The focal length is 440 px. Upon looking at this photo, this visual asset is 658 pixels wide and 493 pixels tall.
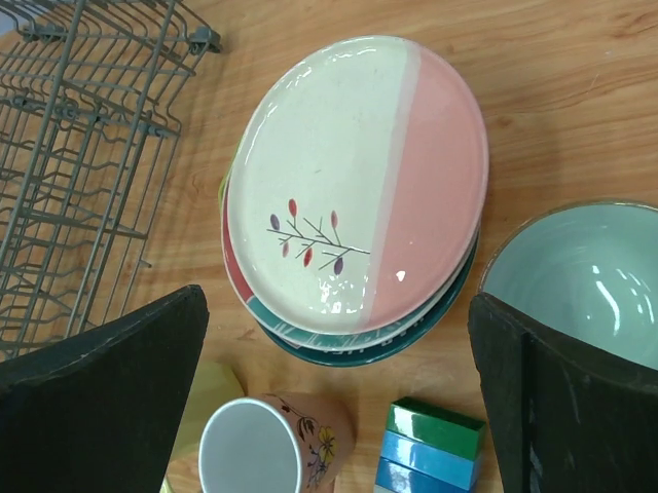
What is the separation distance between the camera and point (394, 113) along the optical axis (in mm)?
294

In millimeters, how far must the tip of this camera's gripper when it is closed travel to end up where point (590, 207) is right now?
146

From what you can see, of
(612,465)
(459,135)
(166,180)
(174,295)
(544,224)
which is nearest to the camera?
(612,465)

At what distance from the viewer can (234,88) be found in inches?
19.15

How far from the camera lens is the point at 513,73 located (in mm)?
338

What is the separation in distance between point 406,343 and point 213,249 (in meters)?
0.259

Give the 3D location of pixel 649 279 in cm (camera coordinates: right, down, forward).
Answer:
(15.9, 1.7, 20.9)

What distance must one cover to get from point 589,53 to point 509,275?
0.654ft

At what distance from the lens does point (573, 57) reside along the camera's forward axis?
0.317 meters

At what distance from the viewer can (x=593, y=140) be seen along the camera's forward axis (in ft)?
0.990

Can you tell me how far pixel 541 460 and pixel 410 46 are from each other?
0.269 meters

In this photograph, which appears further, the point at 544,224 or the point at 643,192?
the point at 643,192

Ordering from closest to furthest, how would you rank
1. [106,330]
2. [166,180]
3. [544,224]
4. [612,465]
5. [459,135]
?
[612,465]
[106,330]
[544,224]
[459,135]
[166,180]

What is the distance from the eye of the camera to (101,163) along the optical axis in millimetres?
586

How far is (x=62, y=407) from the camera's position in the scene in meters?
0.080

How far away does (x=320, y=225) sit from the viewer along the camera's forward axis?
1.043ft

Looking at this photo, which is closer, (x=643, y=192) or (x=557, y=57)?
(x=643, y=192)

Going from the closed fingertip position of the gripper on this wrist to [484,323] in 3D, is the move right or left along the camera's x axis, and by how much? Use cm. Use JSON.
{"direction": "right", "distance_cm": 4.3}

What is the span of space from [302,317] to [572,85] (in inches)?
10.28

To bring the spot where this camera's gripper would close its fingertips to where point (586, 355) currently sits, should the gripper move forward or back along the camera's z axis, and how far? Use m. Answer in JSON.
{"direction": "back", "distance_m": 0.065}

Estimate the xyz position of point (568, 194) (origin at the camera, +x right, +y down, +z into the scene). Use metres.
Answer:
(0.171, -0.037, 0.305)

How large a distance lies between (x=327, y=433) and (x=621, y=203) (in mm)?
226

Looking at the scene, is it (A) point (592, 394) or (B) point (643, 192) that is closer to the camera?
(A) point (592, 394)

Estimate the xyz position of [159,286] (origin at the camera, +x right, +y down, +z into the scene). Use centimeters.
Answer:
(-18.6, 4.4, 49.6)

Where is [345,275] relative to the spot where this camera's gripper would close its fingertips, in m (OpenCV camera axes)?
(0.009, 0.003, 0.151)

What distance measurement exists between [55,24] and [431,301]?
75.1cm

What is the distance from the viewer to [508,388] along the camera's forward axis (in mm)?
106
